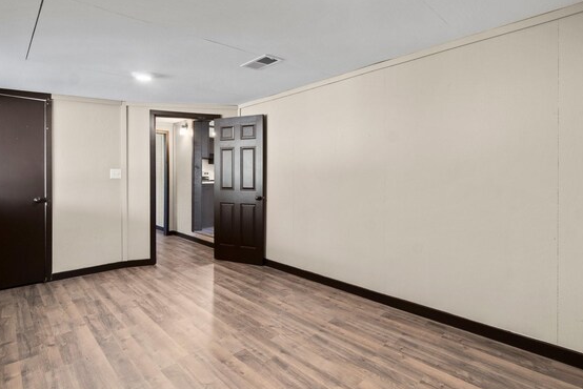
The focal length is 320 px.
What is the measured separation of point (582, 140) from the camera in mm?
2124

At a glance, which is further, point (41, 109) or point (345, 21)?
point (41, 109)

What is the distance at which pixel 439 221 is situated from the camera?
2866 millimetres

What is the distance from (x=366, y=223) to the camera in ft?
11.3

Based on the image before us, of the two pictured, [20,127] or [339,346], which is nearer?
[339,346]

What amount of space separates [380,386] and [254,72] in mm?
3035

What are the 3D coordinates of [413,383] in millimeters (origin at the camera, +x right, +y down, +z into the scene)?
(792, 1225, 2104)

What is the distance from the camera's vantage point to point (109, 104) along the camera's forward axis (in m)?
4.57

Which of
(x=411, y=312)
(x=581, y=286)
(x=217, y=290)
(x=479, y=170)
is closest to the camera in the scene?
(x=581, y=286)

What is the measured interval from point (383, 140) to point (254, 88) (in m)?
1.86

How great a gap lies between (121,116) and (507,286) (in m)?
5.08

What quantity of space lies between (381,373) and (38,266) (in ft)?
14.1

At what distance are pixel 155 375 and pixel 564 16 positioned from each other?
3.72 meters

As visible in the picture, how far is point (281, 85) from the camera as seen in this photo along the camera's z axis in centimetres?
401

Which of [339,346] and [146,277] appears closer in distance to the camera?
[339,346]

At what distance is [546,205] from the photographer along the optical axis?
90.2 inches

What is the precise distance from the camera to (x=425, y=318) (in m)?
2.98

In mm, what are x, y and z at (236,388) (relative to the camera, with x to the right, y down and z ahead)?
(-349, 1229, 2071)

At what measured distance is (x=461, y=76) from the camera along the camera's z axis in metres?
2.67

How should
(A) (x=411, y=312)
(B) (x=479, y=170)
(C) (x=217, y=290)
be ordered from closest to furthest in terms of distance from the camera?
(B) (x=479, y=170), (A) (x=411, y=312), (C) (x=217, y=290)

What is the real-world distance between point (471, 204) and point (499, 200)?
0.68ft

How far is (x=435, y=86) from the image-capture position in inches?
112

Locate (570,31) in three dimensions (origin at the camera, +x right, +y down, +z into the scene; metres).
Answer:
(1.92, -1.13, 2.13)
